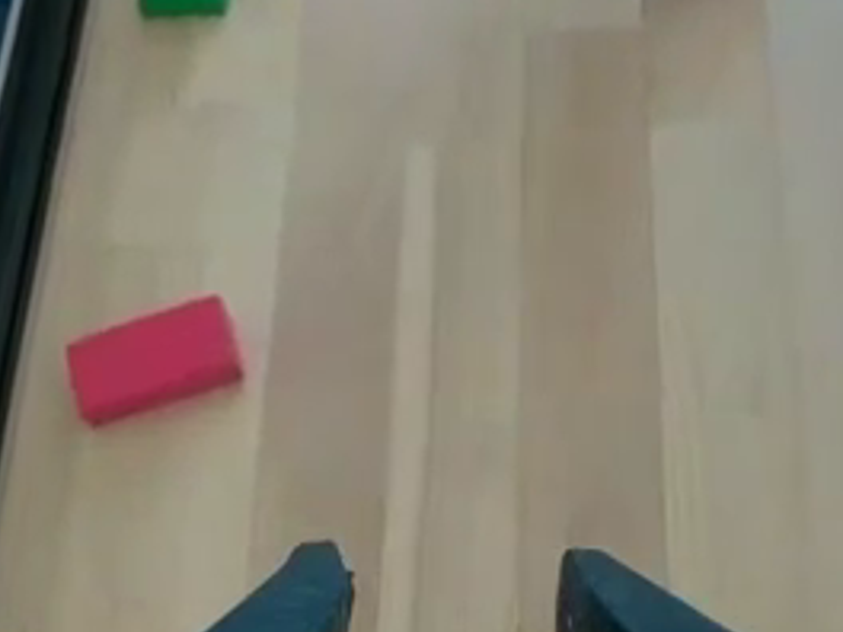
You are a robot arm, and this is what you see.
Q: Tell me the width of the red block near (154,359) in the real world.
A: I'd say 1.3 in.
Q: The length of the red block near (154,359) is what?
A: I'd say 2.4 in.
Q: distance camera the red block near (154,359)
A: It's 14.9 in away.
